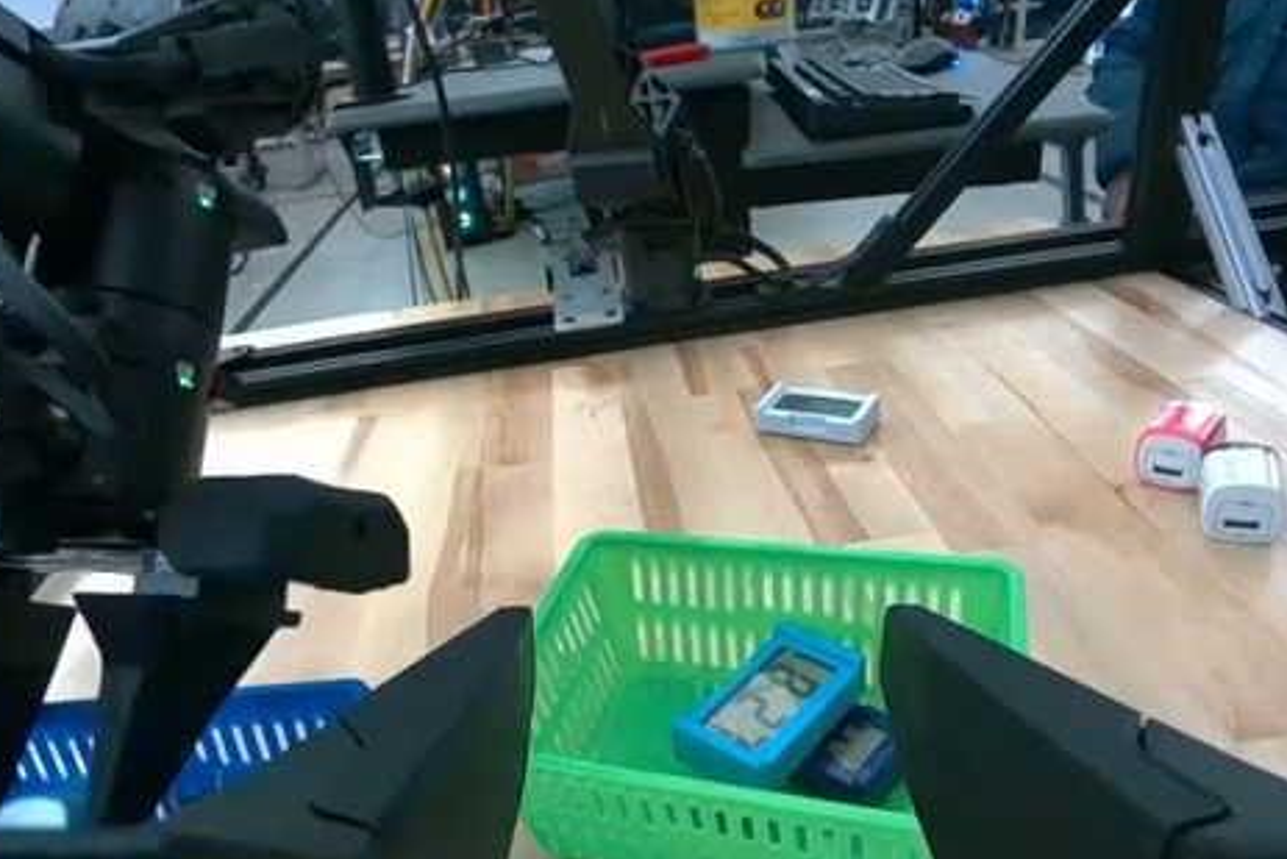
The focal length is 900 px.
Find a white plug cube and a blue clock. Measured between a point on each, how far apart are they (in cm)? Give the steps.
White plug cube: at (1241, 468), depth ≈ 36.9 cm
Blue clock: at (765, 721), depth ≈ 27.8 cm
Gap in the image plane ≈ 22.5 cm
Depth gap = 36.9 - 27.8 = 9.1 cm
Straight-line distance = √(gap in the image plane² + depth gap²) = √(22.5² + 9.1²) = 24.3 cm
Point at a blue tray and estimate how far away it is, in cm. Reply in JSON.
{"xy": [276, 713], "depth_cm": 28.2}
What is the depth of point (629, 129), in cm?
55.6
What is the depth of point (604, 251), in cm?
66.2
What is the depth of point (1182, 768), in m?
0.07
